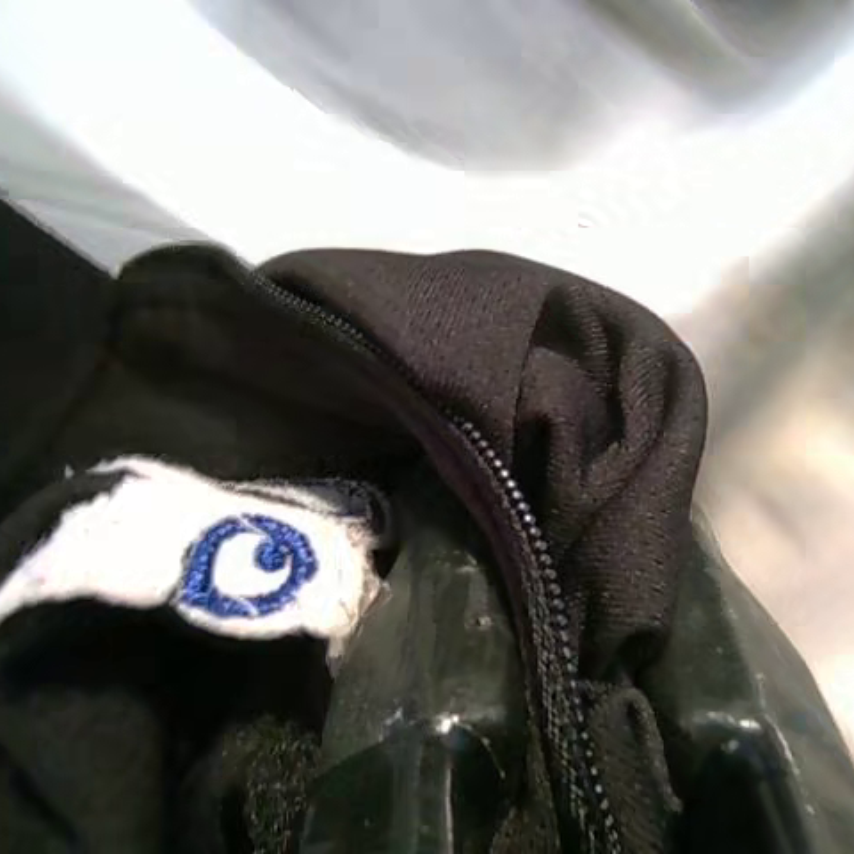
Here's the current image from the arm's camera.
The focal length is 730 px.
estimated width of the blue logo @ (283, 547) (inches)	0.5
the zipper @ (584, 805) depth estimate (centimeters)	5.7
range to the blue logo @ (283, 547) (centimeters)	8.0
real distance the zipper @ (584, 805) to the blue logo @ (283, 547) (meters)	0.041
